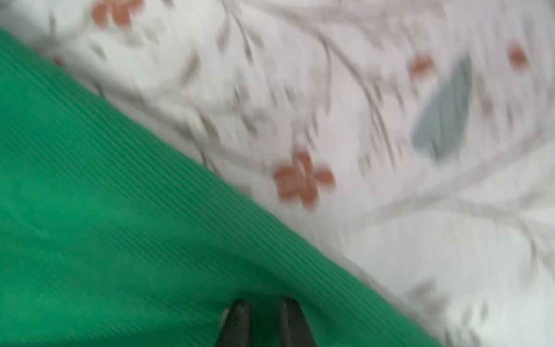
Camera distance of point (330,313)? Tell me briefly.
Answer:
Point (330,313) appears at a camera distance of 9.9 cm.
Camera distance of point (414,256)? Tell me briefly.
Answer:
Point (414,256) appears at a camera distance of 10.2 cm.
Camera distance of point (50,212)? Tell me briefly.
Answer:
Point (50,212) appears at a camera distance of 8.8 cm.
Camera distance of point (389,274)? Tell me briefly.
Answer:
Point (389,274) appears at a camera distance of 10.2 cm.
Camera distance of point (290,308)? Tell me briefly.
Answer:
Point (290,308) appears at a camera distance of 9.0 cm.
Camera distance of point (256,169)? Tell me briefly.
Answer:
Point (256,169) appears at a camera distance of 9.3 cm.
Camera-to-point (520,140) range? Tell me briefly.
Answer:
The depth of point (520,140) is 9.7 cm.
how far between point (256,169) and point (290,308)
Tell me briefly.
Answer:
In the real scene, point (256,169) and point (290,308) are separated by 4.0 cm, point to point.
